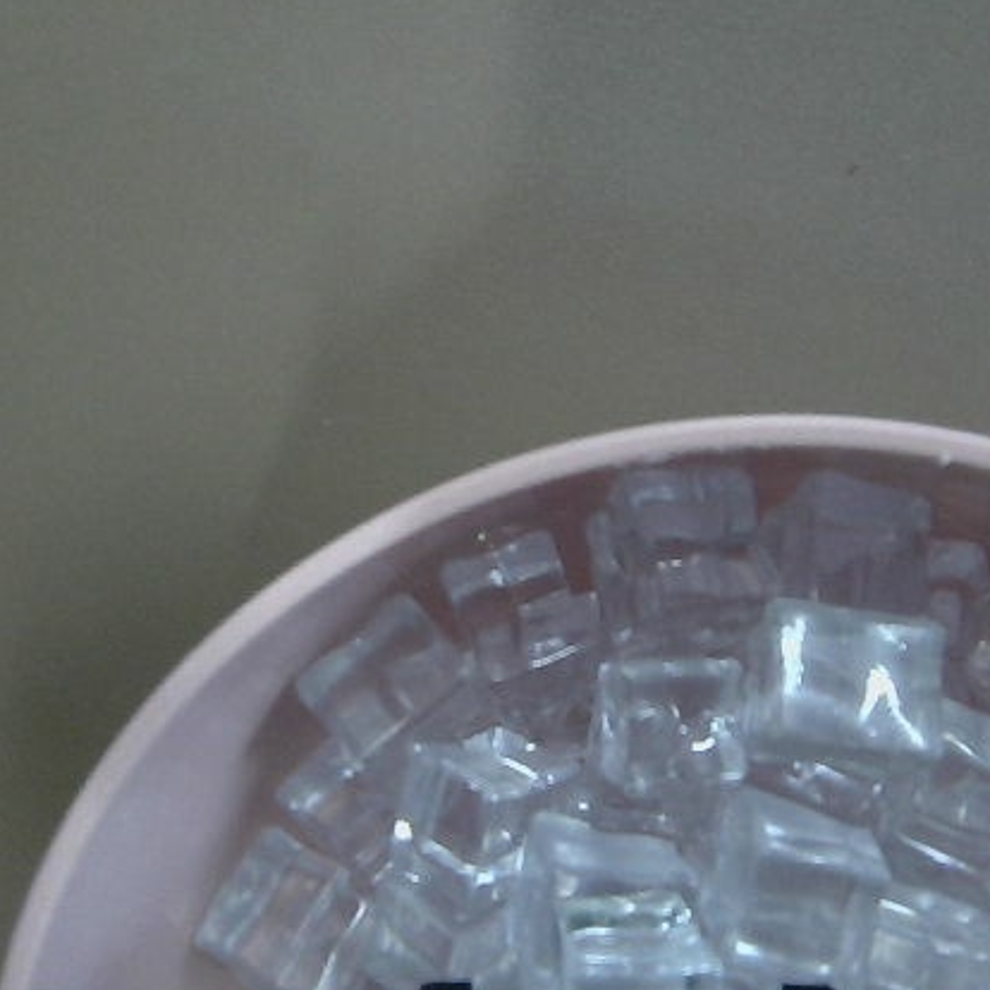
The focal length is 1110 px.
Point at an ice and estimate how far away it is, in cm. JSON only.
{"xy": [845, 682], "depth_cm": 15.3}
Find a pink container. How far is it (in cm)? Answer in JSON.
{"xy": [163, 814], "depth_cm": 15.9}
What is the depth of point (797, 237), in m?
0.219
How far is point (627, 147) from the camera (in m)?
0.218
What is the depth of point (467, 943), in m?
0.180
